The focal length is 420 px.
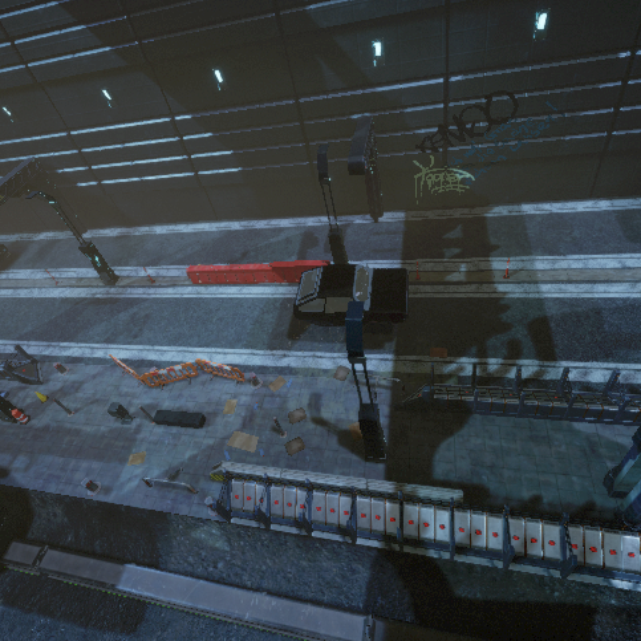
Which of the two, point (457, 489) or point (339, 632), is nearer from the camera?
point (339, 632)

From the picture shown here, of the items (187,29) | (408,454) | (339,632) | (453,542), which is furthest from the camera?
(187,29)

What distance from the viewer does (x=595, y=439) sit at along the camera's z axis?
12097 mm

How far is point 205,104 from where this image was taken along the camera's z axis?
18128 mm

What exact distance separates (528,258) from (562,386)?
20.4 feet

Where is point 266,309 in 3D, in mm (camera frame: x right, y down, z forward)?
(-2322, -502, 17826)

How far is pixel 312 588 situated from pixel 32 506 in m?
9.97

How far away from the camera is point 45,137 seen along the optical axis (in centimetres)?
2064

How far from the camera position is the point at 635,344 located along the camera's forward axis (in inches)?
540

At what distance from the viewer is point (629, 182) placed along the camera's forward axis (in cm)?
1774

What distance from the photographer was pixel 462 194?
19432 mm

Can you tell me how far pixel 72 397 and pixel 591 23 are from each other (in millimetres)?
22961

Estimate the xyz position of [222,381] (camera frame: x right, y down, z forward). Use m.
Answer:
(-3.66, 2.21, 15.78)

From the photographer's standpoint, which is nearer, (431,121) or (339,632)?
(339,632)

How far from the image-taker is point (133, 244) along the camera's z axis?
915 inches

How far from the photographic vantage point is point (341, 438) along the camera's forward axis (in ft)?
44.2

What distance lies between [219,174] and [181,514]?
49.8ft

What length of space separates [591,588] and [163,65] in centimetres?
2222

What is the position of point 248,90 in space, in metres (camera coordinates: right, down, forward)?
(-3.06, -9.79, 17.36)

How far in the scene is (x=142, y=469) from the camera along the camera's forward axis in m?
14.0

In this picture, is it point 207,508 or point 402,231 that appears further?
point 402,231

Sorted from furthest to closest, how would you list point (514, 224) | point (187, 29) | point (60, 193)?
point (60, 193), point (514, 224), point (187, 29)

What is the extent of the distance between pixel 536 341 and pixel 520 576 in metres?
7.03
